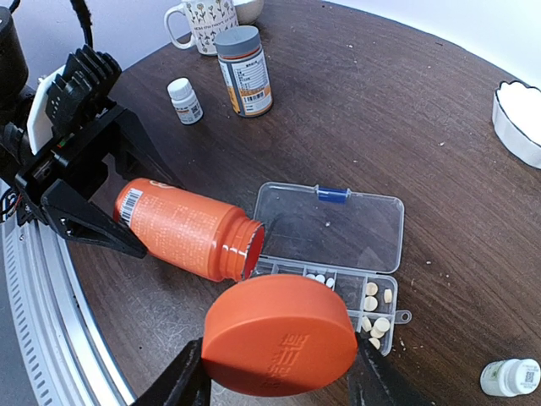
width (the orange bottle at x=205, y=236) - 5 cm
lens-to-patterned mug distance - 40 cm
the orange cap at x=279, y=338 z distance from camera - 7 cm
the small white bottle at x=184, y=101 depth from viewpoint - 34 cm
